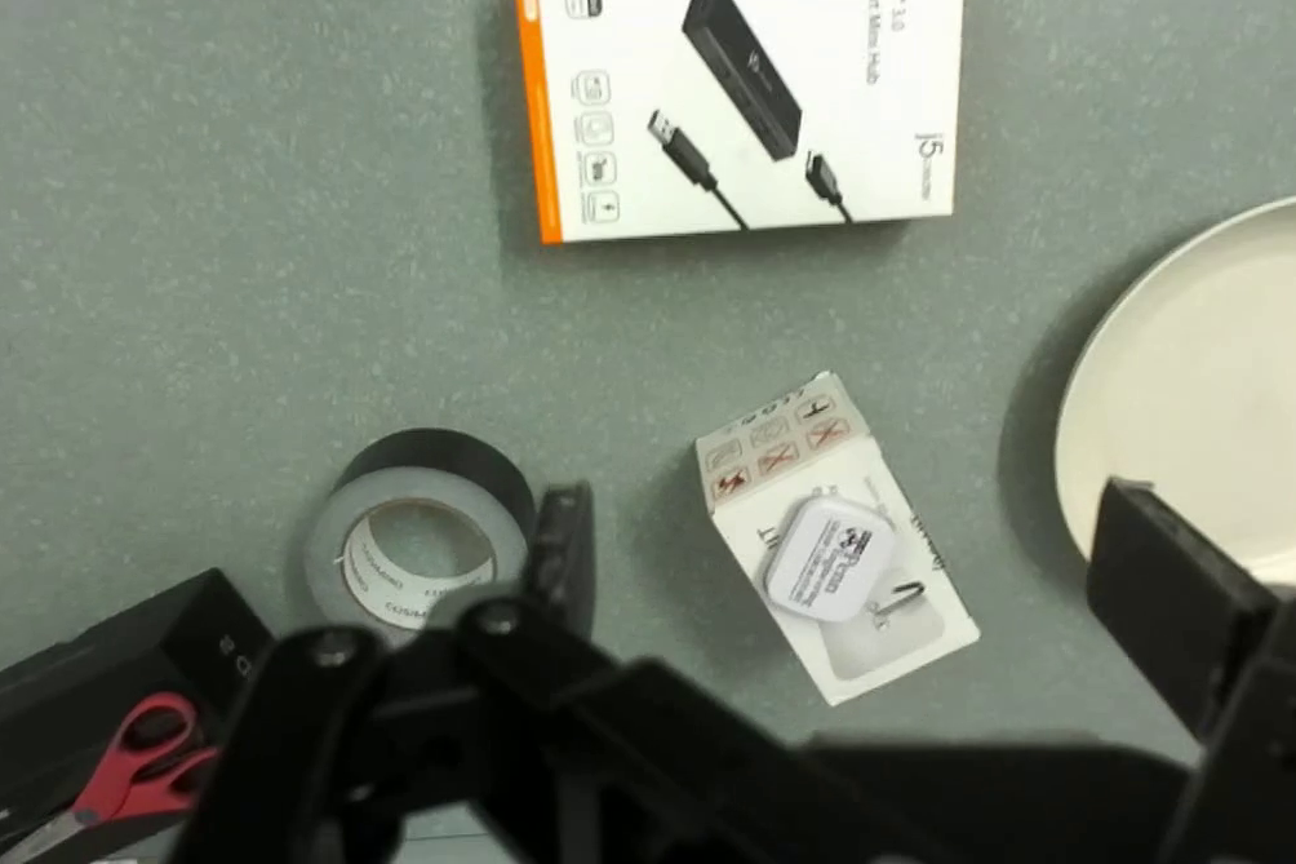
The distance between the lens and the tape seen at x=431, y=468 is 48.0 cm.
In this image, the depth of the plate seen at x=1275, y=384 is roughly 52.6 cm.
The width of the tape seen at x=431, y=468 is 12.8 cm.
